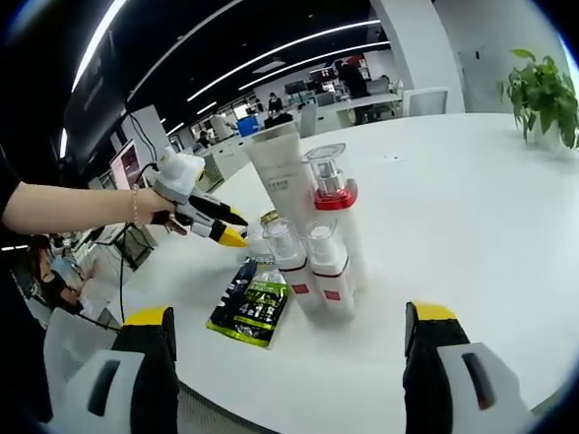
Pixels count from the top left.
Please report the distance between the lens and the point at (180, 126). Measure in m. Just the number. 4.87
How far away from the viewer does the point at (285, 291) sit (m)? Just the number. 0.27
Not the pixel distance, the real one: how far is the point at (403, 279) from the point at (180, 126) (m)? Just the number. 6.21
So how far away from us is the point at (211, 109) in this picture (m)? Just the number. 4.94
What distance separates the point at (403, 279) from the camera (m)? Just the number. 0.22
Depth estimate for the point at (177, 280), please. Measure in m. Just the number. 0.39
